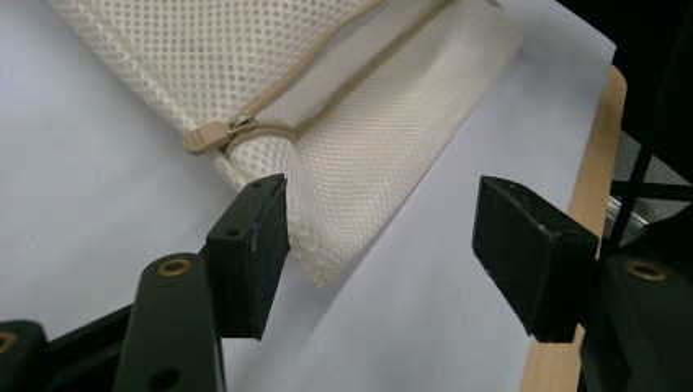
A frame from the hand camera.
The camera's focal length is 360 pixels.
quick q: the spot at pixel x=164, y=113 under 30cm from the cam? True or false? True.
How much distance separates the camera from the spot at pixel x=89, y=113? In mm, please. 165mm or so.
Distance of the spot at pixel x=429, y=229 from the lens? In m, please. Around 0.197m.
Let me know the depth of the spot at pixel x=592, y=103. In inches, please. Depth: 11.7in.
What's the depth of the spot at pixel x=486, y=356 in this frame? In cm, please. Maybe 17.5cm.
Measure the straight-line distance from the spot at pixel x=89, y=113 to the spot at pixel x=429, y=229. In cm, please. roughly 18.0cm
